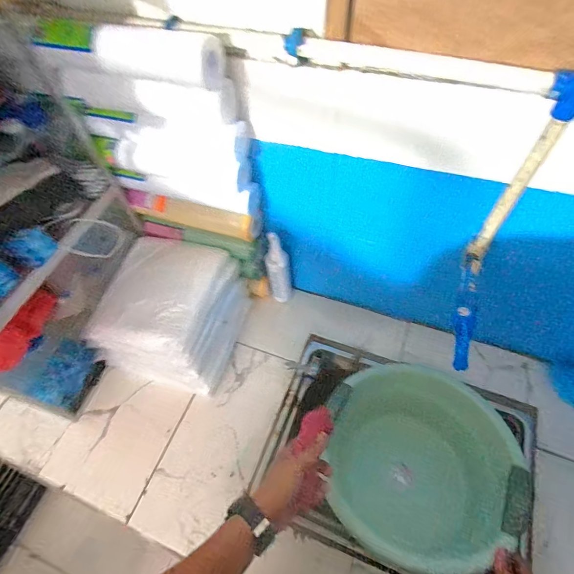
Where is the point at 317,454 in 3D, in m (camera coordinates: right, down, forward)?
(0.045, 0.250, 0.526)

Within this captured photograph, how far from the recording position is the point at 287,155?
2.037 ft

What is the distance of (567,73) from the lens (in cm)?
35.7

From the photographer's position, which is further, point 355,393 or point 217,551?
point 355,393

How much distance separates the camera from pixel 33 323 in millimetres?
654

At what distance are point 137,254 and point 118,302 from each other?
4.84 inches

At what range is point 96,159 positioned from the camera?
0.66 meters

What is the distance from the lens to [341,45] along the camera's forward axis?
43.4cm

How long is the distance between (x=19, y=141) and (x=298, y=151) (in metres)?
0.48

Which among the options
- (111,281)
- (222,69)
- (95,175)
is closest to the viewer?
(222,69)

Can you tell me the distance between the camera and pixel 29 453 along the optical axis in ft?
2.42

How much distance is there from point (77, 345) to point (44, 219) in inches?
11.16

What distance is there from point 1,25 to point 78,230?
0.31 m

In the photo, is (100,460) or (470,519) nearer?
(470,519)

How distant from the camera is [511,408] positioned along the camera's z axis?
74.5 centimetres

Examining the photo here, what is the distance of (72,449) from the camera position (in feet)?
2.46

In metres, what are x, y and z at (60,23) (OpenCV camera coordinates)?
(-0.325, -0.378, 0.504)

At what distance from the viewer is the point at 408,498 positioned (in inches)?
25.44

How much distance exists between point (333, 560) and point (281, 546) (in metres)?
0.09

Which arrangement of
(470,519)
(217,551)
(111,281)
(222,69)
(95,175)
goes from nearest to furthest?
(217,551) < (222,69) < (470,519) < (95,175) < (111,281)

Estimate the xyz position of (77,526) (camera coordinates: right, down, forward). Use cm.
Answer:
(-78.2, 89.7, 131.6)

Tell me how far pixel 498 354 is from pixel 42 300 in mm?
967

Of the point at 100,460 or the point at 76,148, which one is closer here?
the point at 76,148
